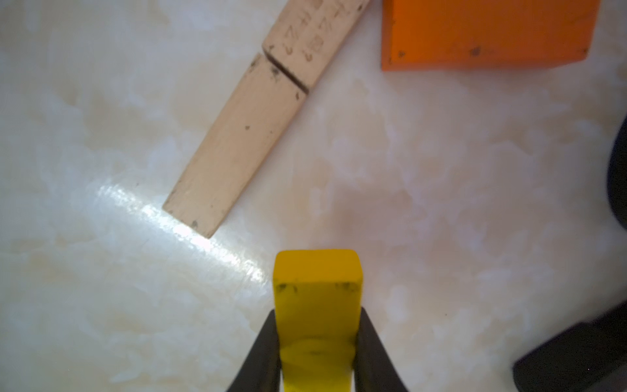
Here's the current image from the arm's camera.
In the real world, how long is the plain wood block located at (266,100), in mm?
75 mm.
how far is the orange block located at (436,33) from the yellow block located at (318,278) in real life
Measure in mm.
103 mm.
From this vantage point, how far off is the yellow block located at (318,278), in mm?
72 mm.
